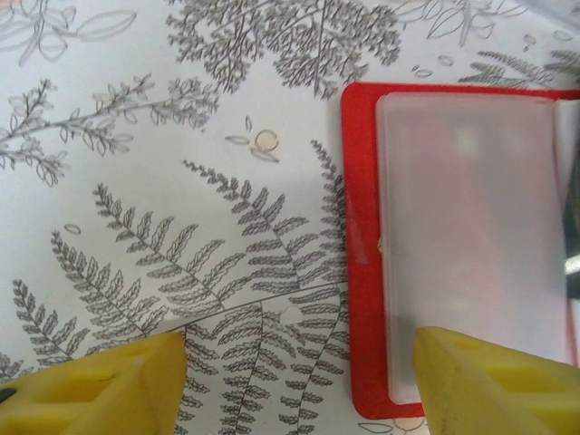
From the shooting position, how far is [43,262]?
109 millimetres

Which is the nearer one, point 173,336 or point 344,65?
point 173,336

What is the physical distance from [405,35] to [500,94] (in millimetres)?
41

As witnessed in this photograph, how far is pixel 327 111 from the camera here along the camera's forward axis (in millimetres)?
122

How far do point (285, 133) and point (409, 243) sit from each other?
56 mm

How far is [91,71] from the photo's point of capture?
0.386ft

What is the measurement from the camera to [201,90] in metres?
0.120

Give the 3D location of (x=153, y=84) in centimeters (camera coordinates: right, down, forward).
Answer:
(-4.7, -4.5, 11.9)

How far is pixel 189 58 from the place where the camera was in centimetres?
12.1

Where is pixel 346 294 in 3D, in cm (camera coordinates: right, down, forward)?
(1.7, 2.5, 11.5)

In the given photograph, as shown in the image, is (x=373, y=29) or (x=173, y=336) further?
(x=373, y=29)

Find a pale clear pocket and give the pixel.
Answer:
(471, 227)

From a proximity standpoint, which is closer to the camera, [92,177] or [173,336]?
[173,336]

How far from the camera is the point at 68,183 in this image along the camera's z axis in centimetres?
11.3

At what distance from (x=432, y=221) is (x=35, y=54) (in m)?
0.145

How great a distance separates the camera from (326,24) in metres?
0.126

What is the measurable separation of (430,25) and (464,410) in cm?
12.5

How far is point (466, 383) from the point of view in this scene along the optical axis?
6.6cm
